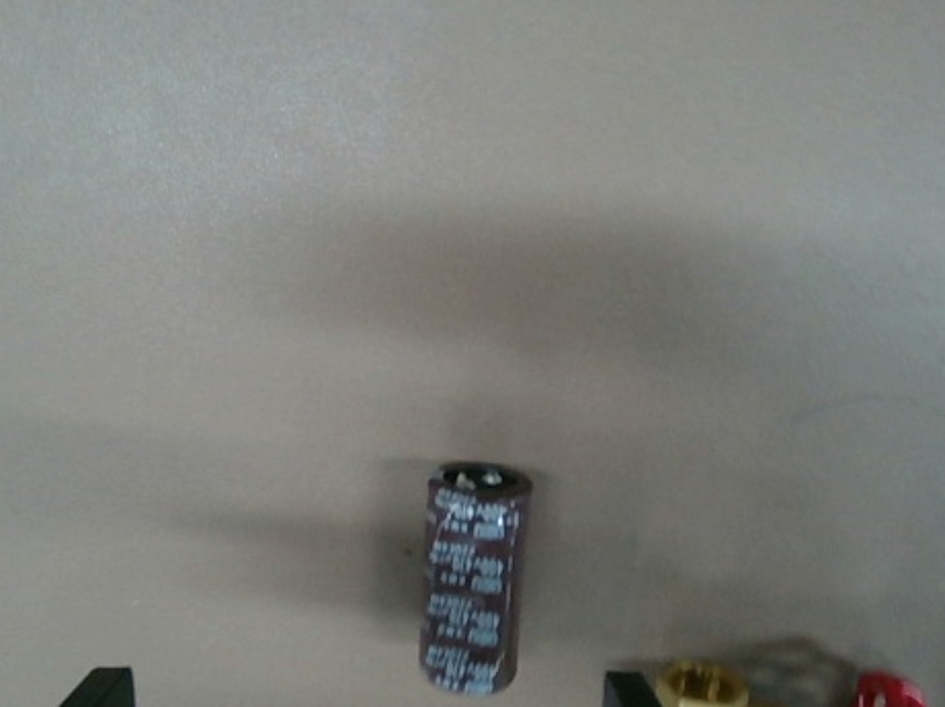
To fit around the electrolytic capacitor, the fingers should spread 3 cm.
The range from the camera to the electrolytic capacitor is 22 cm.
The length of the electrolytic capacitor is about 7 cm.
